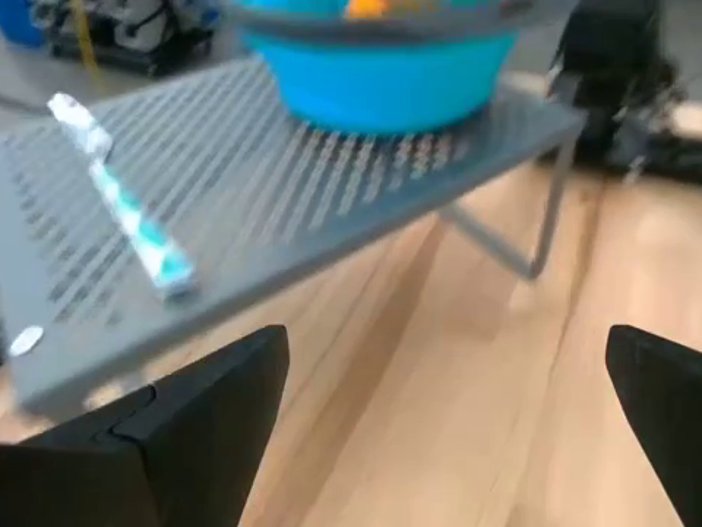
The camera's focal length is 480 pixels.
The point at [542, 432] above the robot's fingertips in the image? no
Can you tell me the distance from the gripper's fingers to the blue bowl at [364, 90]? 17.2 centimeters
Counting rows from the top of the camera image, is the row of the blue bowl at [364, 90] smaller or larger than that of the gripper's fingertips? smaller
